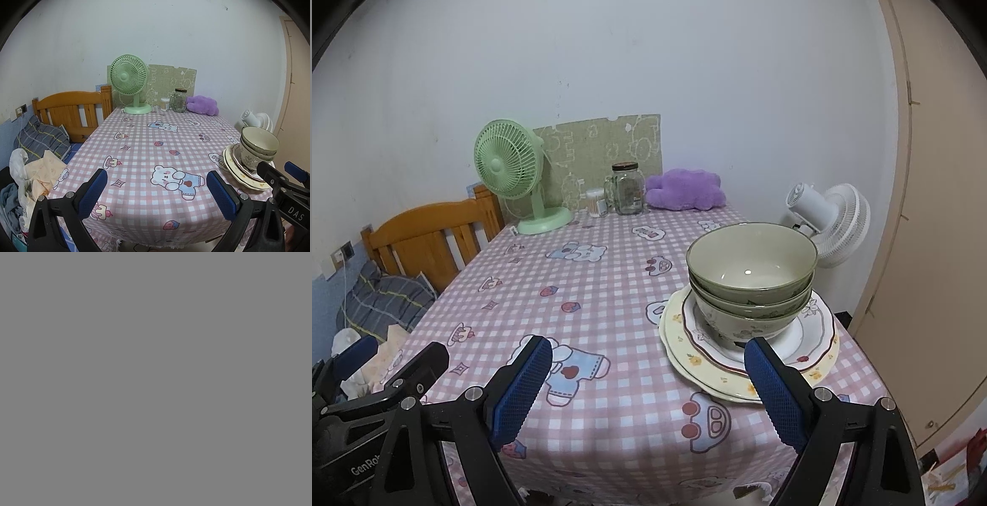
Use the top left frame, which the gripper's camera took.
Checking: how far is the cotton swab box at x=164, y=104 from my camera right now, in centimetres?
68.5

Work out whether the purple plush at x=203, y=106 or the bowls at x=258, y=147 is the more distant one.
purple plush

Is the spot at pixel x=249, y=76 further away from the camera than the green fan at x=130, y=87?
Yep

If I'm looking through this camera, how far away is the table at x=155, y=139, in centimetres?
42.4

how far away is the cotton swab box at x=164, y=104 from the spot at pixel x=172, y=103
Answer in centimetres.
4.9

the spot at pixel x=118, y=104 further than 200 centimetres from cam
Nope

